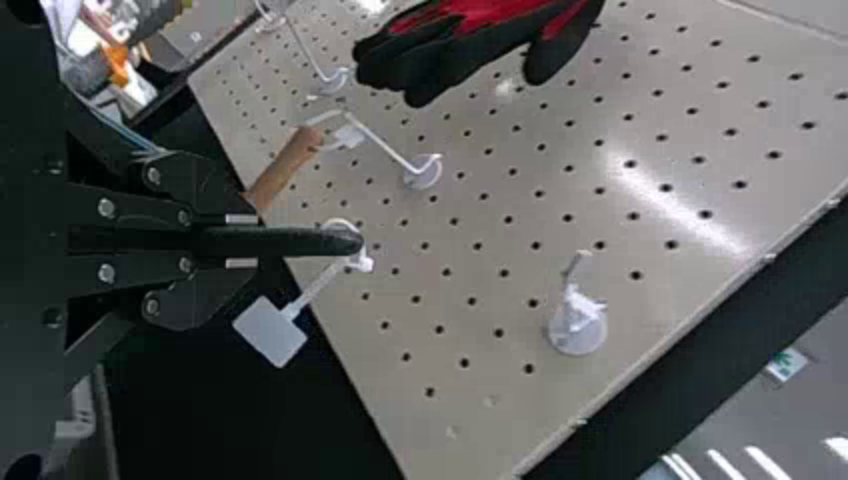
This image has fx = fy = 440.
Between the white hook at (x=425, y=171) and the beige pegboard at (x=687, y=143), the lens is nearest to the beige pegboard.
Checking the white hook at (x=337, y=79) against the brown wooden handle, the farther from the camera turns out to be the white hook.
